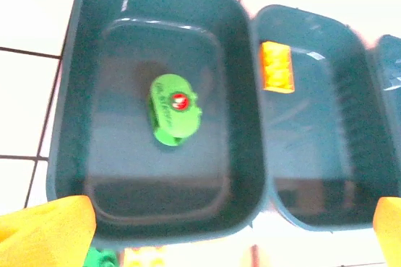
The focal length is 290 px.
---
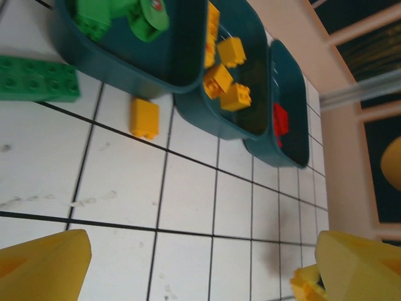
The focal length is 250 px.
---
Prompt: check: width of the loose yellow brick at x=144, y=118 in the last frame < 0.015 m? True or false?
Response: false

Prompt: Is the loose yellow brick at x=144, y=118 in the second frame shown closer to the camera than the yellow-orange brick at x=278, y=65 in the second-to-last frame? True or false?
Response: true

